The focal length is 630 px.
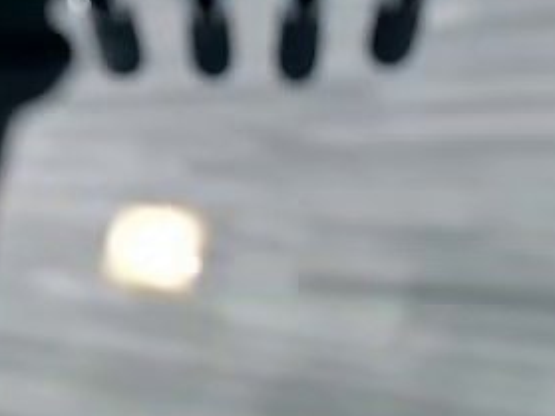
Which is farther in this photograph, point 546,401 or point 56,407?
point 56,407

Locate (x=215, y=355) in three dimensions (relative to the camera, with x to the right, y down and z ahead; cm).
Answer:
(-7.2, 17.1, 74.1)

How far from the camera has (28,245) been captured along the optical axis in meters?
0.964

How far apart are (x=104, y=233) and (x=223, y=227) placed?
203 millimetres

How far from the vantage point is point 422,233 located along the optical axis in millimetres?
674

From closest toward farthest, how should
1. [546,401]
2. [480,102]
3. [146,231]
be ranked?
[546,401]
[480,102]
[146,231]

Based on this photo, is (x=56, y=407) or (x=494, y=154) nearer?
(x=494, y=154)

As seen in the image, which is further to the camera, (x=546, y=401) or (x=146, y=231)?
(x=146, y=231)

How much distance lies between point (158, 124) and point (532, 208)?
533mm

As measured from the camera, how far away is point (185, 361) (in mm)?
758

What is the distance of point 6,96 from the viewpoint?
0.081 m

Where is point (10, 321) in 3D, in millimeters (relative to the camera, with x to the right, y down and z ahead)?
(-391, 166, 928)

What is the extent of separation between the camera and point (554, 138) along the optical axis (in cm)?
64.8

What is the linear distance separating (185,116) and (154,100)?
76mm

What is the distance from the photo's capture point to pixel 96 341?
83.7 centimetres

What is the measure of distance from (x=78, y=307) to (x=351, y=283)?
40.3cm

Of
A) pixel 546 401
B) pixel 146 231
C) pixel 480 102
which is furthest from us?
pixel 146 231

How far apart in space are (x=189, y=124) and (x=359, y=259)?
33.9 centimetres

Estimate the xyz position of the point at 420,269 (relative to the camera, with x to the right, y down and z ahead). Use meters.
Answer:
(0.150, 0.064, 0.662)

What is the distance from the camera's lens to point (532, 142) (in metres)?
0.656

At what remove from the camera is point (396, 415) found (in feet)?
2.037

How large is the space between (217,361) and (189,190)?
236 mm

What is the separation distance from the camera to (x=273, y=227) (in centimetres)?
76.6
